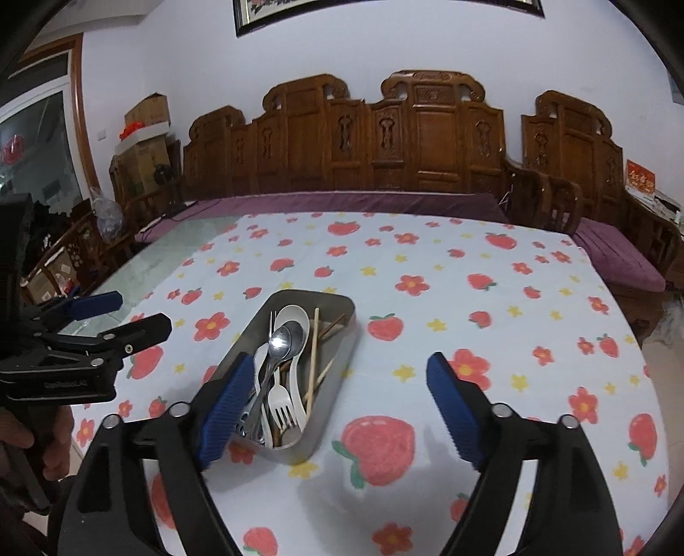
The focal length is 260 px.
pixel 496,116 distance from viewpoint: 906 millimetres
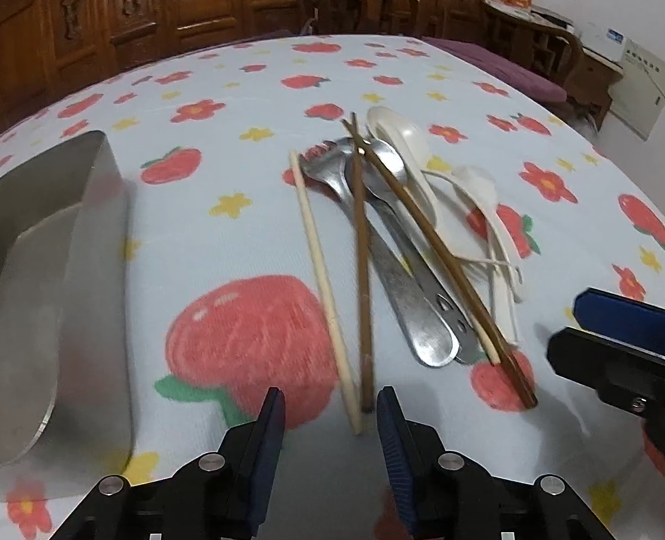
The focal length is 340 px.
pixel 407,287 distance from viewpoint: 164 millimetres
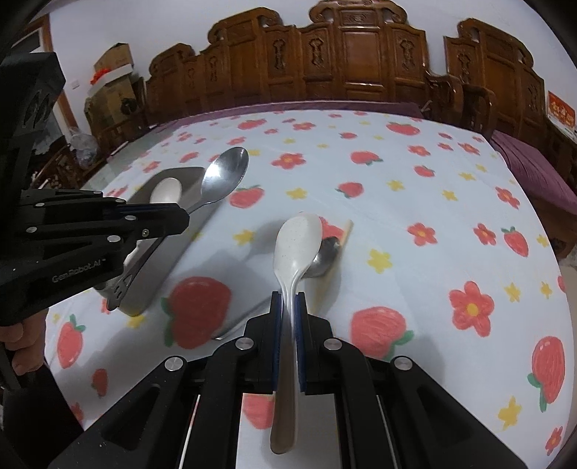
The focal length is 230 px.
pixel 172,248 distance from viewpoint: 238 millimetres
